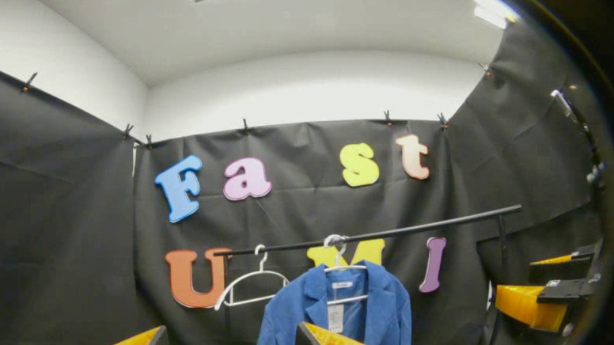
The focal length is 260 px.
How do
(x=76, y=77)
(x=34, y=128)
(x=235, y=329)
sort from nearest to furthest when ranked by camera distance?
1. (x=34, y=128)
2. (x=235, y=329)
3. (x=76, y=77)

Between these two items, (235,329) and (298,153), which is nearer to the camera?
(235,329)

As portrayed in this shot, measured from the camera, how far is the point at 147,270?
2.659 ft

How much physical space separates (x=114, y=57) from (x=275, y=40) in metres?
1.369

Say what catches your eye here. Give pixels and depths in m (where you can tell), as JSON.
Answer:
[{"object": "black rail", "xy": [393, 233], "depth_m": 0.523}, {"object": "empty white hanger", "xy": [252, 286]}]

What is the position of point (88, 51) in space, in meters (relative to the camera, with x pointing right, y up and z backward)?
(-1.391, 1.130, -1.109)

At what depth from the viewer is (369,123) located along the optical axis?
1.280m

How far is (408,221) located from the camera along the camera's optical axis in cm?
105.3

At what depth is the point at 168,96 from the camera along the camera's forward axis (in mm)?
1830

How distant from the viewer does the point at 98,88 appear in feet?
3.973

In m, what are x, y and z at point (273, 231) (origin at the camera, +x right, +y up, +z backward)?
(-0.131, -0.267, -0.978)

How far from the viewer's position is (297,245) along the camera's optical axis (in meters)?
0.620

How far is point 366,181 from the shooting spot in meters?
1.107

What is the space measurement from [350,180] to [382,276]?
0.607 m

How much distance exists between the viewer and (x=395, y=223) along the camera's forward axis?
40.24 inches

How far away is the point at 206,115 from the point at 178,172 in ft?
2.705

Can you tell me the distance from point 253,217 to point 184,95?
1.462 meters

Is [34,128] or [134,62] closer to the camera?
[34,128]
